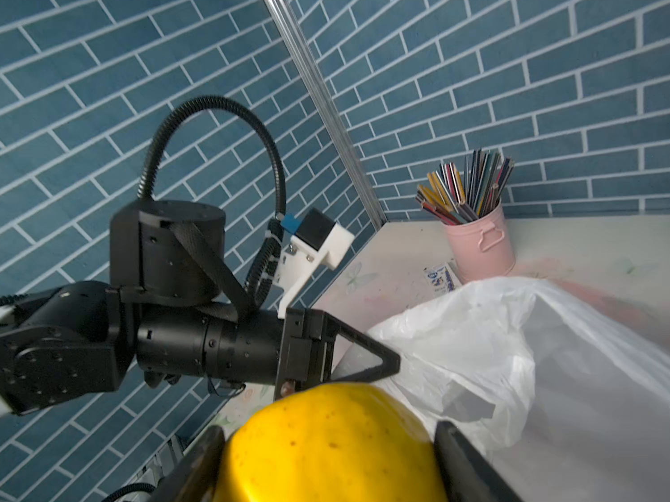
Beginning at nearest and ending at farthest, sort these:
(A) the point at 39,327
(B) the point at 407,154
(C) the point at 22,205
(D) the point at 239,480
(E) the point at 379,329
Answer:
(D) the point at 239,480 < (A) the point at 39,327 < (E) the point at 379,329 < (C) the point at 22,205 < (B) the point at 407,154

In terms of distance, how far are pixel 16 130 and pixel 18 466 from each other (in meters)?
0.502

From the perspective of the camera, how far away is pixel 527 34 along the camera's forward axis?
46.8cm

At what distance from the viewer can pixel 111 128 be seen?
20.50 inches

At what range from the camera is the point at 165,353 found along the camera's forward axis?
0.690ft

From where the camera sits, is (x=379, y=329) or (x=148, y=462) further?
(x=148, y=462)

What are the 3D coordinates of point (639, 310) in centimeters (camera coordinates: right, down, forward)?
(37.4, 6.9, 38.6)

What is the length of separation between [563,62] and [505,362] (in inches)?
18.17

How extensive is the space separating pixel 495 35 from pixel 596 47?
131 mm

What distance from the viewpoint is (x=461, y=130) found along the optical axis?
0.616 metres

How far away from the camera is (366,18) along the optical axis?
1.980ft

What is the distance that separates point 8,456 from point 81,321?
0.516 m

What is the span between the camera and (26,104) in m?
0.452

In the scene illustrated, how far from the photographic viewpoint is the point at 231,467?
3.01 inches

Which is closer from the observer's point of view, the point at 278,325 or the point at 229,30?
the point at 278,325

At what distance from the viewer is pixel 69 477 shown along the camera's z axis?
1.626 ft

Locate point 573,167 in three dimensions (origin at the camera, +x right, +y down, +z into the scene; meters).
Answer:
(0.400, -0.130, 0.533)
